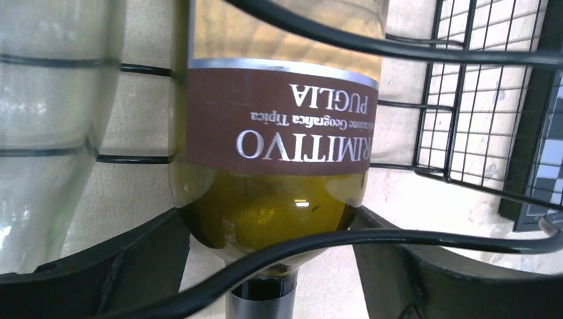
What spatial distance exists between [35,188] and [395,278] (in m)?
0.146

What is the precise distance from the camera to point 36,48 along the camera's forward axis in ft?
0.365

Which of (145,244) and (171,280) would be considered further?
(171,280)

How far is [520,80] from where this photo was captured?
9.54 inches

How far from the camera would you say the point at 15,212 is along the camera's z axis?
0.390 ft

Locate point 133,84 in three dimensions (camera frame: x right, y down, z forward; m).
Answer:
(-0.068, -0.034, 0.127)

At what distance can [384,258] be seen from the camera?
98 millimetres

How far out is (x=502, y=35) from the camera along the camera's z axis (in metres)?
0.223

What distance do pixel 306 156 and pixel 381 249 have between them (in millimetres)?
45

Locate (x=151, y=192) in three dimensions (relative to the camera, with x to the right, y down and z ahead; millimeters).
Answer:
(-66, 15, 139)

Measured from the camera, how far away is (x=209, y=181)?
0.089m

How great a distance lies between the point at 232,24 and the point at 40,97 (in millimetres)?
93

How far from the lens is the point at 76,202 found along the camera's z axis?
0.417ft

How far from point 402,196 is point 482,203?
10.1cm

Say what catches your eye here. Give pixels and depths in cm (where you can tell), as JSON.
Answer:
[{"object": "wine bottle", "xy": [279, 119], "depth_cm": 8.2}, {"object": "wavy rack wire", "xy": [425, 50]}]

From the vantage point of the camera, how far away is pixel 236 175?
86 millimetres

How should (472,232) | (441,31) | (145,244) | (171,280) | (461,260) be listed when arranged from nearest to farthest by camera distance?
1. (461,260)
2. (145,244)
3. (171,280)
4. (441,31)
5. (472,232)

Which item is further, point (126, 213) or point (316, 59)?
point (126, 213)
